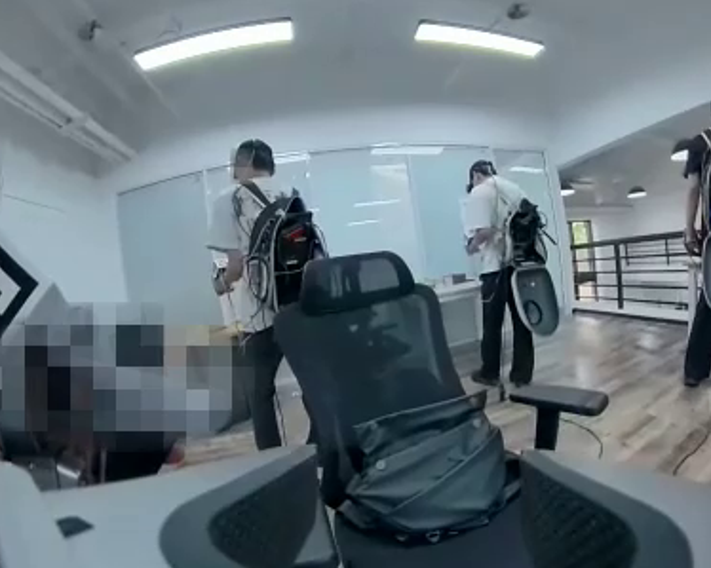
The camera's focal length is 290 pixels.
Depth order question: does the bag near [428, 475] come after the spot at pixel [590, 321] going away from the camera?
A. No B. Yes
A. No
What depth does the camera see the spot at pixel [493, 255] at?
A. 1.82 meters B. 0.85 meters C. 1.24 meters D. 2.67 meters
A. 1.82 meters
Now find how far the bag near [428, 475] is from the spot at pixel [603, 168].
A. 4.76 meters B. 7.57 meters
A. 4.76 meters
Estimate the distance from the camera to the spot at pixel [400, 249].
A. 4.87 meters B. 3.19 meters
B. 3.19 meters
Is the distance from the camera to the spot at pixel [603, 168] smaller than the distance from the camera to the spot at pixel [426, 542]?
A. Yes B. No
B. No
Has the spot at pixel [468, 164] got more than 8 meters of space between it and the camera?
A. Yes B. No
B. No
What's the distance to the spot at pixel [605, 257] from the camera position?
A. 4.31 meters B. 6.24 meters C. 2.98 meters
C. 2.98 meters
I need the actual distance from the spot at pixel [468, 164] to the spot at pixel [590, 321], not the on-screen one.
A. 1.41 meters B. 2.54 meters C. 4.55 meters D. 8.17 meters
B. 2.54 meters
